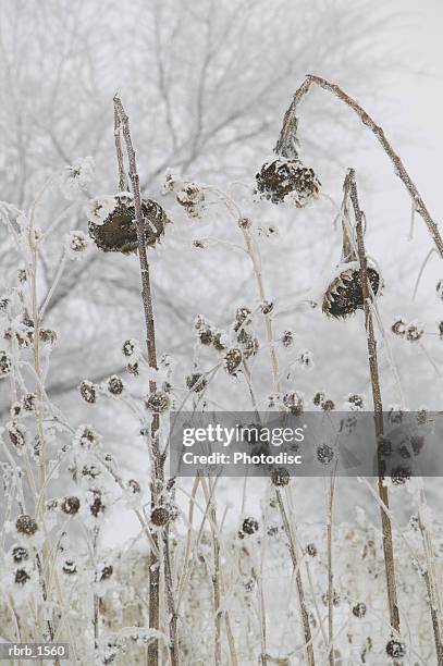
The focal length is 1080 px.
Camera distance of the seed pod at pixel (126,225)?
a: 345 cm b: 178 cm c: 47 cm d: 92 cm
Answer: b
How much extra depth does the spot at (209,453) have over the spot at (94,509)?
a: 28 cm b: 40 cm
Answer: a
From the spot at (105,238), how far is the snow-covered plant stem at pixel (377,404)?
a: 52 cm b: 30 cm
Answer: a
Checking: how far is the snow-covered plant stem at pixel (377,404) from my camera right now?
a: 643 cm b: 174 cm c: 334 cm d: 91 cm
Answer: b
